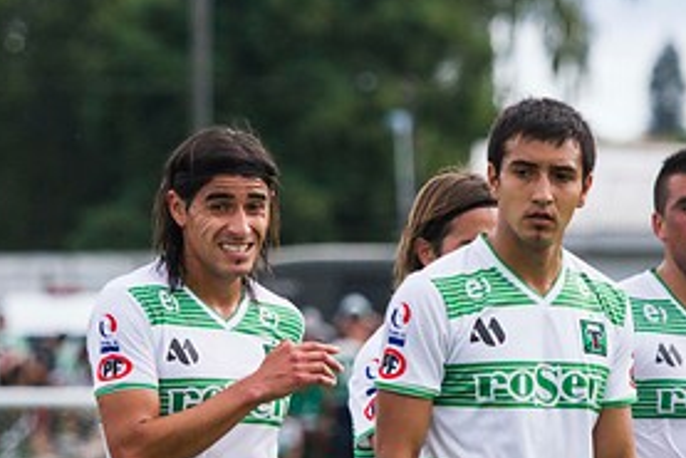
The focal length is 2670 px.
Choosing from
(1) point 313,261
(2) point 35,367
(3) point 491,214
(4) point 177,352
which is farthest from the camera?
(1) point 313,261

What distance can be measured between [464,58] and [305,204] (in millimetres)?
5858

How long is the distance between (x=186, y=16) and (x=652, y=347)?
53.6 m

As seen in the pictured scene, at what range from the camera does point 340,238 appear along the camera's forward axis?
62.9 m

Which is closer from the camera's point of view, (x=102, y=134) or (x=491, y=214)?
(x=491, y=214)

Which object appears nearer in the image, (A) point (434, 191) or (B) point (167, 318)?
(B) point (167, 318)

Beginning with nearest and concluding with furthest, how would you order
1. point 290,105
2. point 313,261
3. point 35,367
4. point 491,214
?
point 491,214 < point 35,367 < point 313,261 < point 290,105

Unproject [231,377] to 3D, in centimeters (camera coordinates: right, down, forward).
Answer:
(-34, 45, 809)

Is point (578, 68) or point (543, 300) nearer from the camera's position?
point (543, 300)

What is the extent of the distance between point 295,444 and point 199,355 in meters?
18.3

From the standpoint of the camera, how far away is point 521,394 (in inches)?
319

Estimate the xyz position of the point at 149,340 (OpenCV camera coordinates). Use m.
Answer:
(-0.58, 0.34, 8.04)

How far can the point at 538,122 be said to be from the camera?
813 centimetres

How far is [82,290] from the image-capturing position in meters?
46.3

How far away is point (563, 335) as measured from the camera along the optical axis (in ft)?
26.9

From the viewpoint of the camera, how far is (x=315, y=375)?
749cm

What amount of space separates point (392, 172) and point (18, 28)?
1162 cm

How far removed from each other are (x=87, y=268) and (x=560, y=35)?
1501 cm

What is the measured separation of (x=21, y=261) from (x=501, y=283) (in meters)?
47.8

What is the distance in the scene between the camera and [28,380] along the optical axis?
28624 mm

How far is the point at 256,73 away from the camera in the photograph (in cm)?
6391

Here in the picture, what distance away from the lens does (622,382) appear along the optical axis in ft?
27.7

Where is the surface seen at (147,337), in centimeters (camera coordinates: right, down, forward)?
(-59, 33, 804)
